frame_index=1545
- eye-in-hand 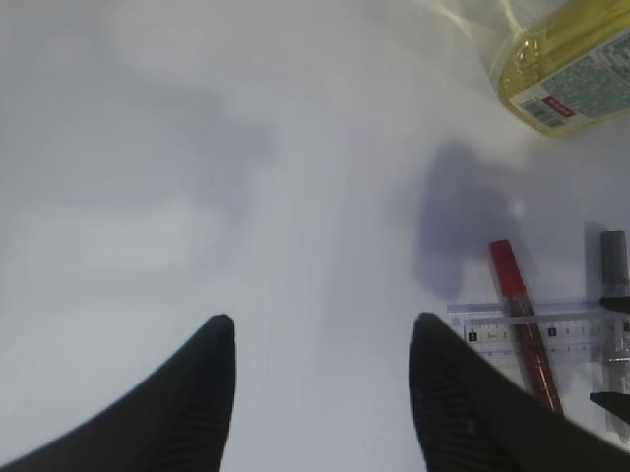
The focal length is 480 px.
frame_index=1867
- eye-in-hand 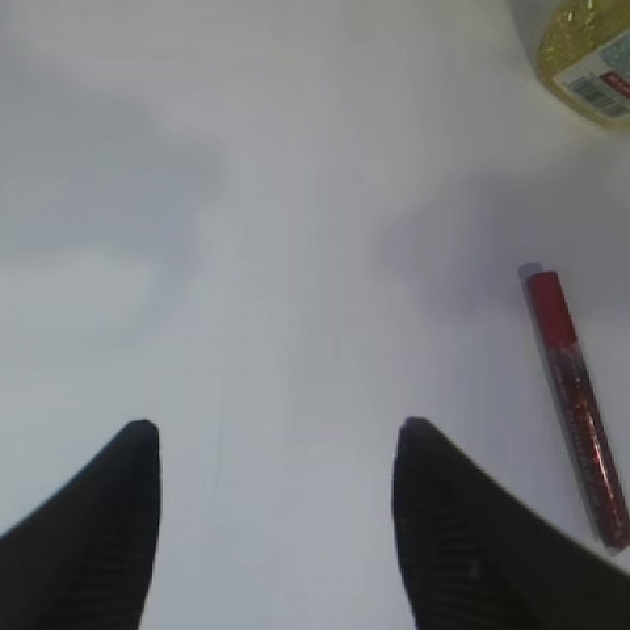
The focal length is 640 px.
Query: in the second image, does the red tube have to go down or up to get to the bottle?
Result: up
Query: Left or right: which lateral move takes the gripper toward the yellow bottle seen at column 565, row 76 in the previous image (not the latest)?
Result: right
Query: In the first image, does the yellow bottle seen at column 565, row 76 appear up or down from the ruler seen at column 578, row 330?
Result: up
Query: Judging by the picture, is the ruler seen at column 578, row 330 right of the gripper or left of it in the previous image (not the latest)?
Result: right
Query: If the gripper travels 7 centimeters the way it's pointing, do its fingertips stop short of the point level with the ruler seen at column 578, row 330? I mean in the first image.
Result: yes
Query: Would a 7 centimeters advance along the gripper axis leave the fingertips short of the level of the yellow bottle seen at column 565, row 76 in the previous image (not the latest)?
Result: yes
